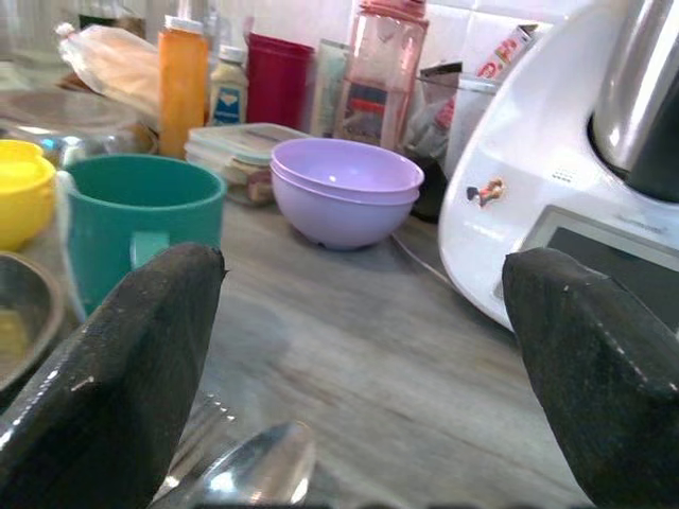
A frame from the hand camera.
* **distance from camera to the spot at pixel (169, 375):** 0.069 m
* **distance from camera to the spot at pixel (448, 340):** 0.293 m
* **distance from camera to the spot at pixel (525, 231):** 0.308 m
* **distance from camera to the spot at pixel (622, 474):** 0.062 m
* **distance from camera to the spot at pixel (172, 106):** 0.461 m
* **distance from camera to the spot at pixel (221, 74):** 0.600 m
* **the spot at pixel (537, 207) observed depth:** 0.312 m
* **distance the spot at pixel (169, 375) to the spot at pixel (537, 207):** 0.301 m
